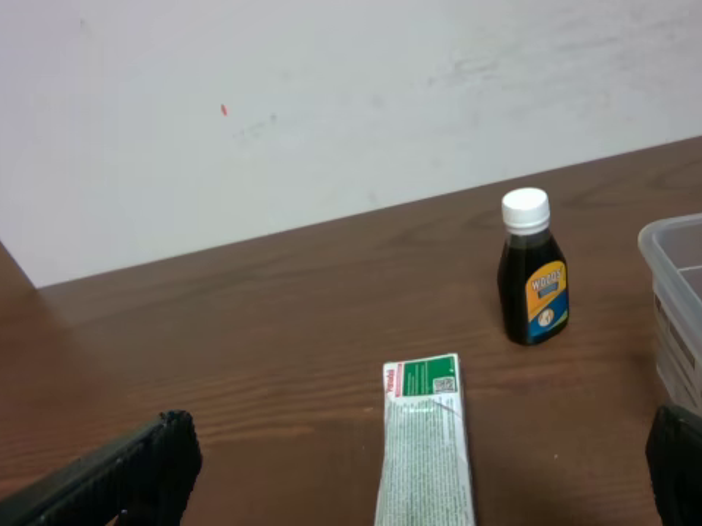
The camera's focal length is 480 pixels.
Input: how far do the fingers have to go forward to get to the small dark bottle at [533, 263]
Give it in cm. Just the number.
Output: 21.2
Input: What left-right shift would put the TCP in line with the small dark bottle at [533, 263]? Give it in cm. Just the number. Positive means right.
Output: +8.1
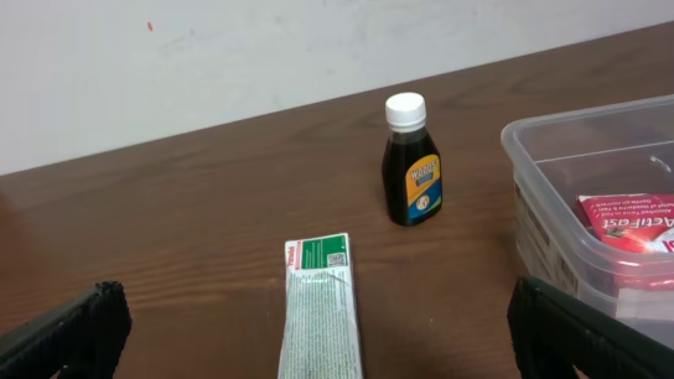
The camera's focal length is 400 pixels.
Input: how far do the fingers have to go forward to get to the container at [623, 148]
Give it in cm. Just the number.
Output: 17.7
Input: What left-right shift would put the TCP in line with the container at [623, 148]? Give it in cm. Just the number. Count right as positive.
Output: +21.6
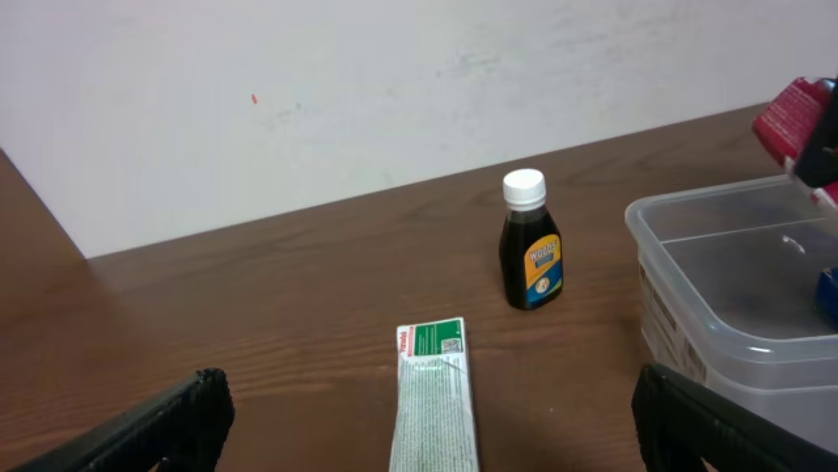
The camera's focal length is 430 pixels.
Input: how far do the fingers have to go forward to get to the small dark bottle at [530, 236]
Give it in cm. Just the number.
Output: 21.2
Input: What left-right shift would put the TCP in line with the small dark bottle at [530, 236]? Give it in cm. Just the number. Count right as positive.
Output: +8.1
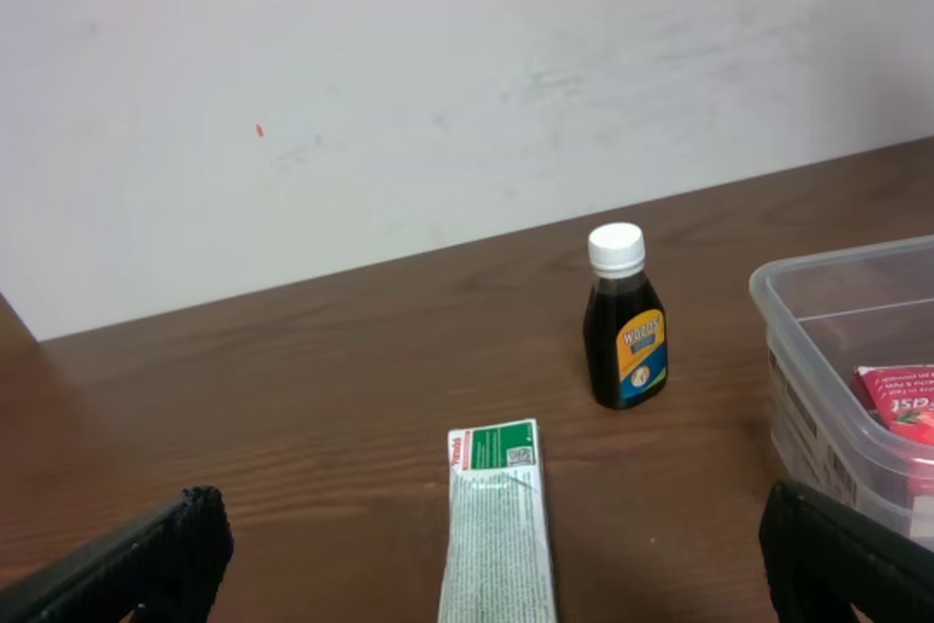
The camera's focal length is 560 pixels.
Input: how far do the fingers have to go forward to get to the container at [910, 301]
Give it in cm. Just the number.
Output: 17.8
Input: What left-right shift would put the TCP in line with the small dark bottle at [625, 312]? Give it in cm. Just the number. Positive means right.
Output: +8.1
